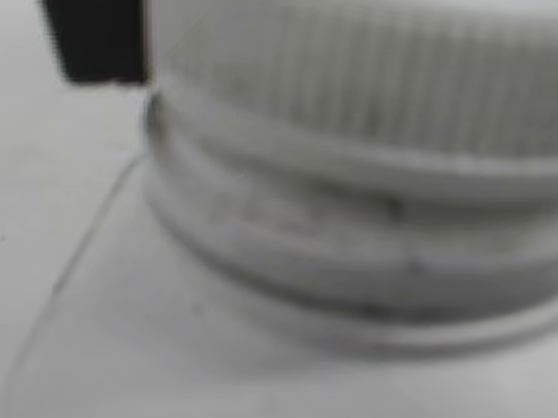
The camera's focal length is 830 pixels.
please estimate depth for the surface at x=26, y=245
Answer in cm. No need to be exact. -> 23 centimeters
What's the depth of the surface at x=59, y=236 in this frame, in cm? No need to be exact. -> 23 centimeters
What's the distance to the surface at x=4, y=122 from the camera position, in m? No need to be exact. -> 0.29 meters
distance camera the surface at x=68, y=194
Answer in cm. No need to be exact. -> 25 centimeters
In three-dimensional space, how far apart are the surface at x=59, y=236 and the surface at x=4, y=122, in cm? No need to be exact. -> 7 centimeters
